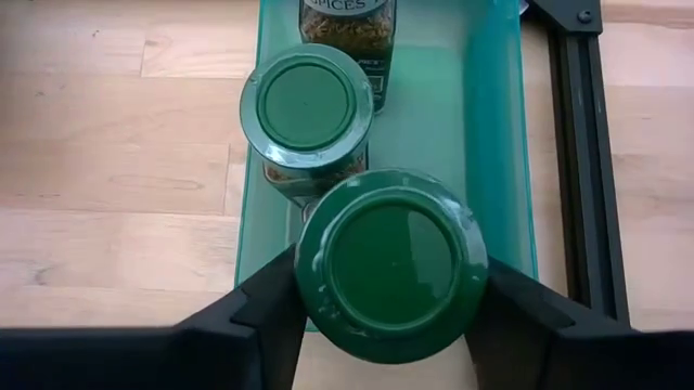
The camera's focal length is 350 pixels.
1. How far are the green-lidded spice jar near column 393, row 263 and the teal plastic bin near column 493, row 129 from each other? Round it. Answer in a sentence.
From the green-lidded spice jar to the teal plastic bin it is 14 cm.
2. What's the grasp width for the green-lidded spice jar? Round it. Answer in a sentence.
The true width of the green-lidded spice jar is 4 cm.
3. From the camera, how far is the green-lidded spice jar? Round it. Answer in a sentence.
The range from the camera to the green-lidded spice jar is 8 cm.
